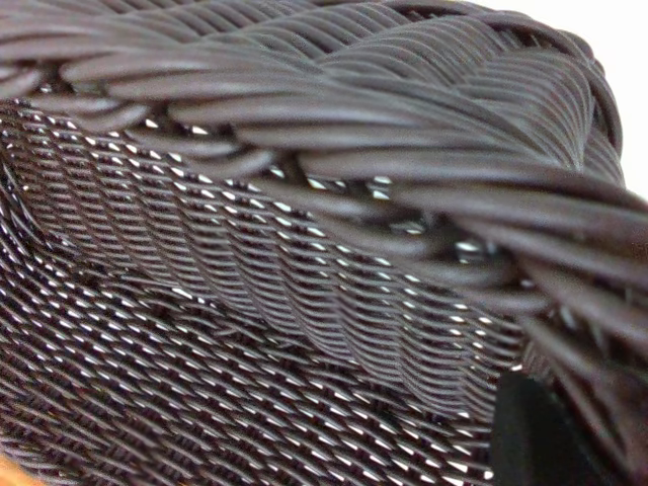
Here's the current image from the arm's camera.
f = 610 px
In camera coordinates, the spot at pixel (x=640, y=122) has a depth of 0.275 m.
